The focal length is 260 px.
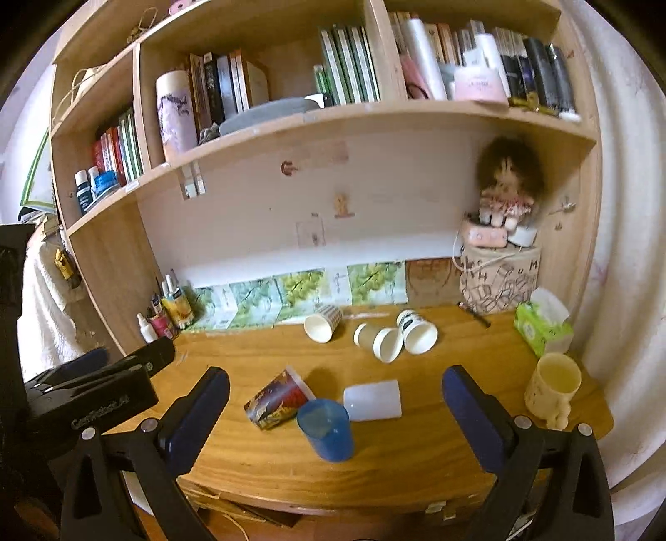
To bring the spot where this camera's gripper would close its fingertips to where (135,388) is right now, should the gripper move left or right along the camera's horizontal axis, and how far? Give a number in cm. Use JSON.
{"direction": "left", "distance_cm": 10.0}

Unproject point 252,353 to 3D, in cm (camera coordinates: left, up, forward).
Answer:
(20.5, -14.3, 58.7)

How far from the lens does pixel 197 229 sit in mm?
652

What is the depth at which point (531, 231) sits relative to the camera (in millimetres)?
472

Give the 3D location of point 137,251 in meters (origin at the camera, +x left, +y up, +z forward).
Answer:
(0.628, 0.135, 0.622)

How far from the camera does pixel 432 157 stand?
1.706ft

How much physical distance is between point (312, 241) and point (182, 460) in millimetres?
622

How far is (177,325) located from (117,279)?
0.253 m

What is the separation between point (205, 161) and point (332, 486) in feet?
1.801

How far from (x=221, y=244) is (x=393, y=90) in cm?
60.0

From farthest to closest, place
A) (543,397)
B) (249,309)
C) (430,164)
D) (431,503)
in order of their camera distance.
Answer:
(249,309), (430,164), (543,397), (431,503)

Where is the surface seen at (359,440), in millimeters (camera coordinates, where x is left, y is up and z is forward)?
(-36, -231, 361)

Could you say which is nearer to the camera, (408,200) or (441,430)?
(441,430)

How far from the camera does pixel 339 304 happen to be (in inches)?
28.37

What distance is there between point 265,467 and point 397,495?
20.7cm

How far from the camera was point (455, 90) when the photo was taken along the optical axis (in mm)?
246

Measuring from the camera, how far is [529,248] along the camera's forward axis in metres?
0.481

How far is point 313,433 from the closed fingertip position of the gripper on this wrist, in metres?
0.213

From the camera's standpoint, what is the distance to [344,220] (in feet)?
2.043

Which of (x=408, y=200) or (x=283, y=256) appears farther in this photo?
(x=283, y=256)

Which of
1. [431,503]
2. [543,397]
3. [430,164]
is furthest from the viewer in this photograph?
[430,164]

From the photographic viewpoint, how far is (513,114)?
0.222 meters

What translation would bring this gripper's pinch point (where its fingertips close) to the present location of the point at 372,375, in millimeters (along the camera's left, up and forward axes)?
(-66, -121, 348)

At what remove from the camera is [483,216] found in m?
0.519

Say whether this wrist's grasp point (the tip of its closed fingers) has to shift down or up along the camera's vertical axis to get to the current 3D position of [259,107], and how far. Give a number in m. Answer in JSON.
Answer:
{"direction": "up", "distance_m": 0.307}

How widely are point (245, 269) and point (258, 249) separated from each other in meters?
0.077

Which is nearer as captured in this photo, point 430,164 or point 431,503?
point 431,503
